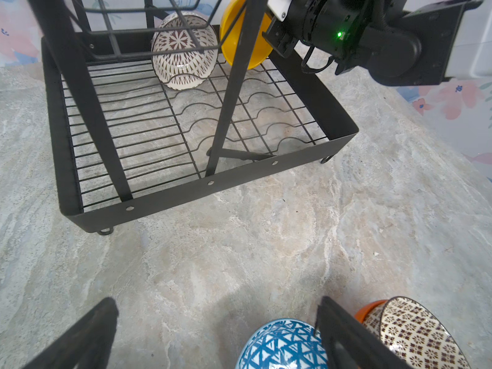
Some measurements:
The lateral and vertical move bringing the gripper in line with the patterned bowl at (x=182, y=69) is 0.058 m to the left and 0.099 m up.
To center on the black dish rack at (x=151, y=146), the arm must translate left.
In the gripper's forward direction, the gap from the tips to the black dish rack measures 0.259 m.
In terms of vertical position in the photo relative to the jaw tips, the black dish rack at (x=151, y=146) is further up.
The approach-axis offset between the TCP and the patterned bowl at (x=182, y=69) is 0.364 m.
